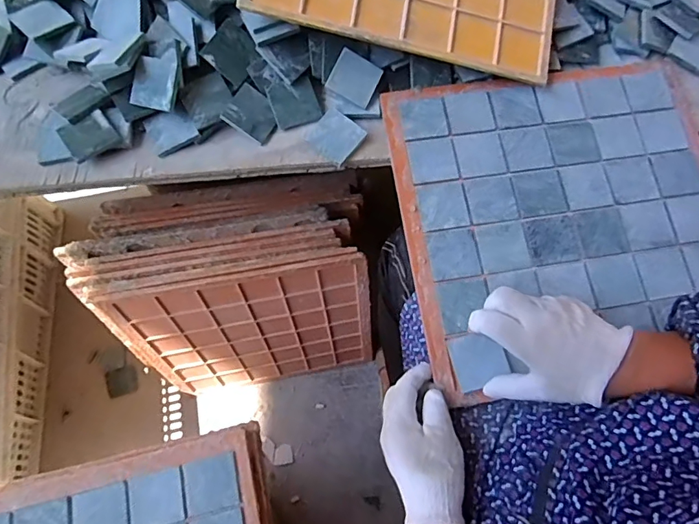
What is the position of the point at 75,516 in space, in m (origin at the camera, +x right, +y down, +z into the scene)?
(-0.256, 0.239, 0.451)

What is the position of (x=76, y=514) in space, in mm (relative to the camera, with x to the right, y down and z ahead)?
(-256, 238, 451)

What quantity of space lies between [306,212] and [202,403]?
464 millimetres

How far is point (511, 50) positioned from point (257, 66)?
0.27 m

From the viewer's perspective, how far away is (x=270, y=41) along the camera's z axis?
47.5cm

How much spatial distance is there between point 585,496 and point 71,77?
630 mm

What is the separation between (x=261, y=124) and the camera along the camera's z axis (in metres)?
0.49

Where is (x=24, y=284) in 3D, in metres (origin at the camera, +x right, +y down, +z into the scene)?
(-0.563, 0.040, 0.841)

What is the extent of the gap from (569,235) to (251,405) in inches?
25.64

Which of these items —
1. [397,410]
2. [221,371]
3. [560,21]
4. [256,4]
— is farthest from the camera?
[221,371]

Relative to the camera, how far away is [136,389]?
87.4cm

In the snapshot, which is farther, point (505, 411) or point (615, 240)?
point (615, 240)

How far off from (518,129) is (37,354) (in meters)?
0.88

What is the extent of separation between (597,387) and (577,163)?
246mm

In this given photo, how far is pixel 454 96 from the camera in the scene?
0.50 metres

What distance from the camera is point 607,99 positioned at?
49.6 cm

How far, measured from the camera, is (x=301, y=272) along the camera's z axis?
61.7 cm

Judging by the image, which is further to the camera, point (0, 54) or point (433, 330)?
point (0, 54)

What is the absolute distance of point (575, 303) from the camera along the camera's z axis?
379mm

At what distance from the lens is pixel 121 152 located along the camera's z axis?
49.0 centimetres

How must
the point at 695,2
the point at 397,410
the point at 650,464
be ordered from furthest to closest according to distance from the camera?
the point at 695,2
the point at 397,410
the point at 650,464

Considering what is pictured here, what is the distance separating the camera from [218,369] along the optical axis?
0.81 metres
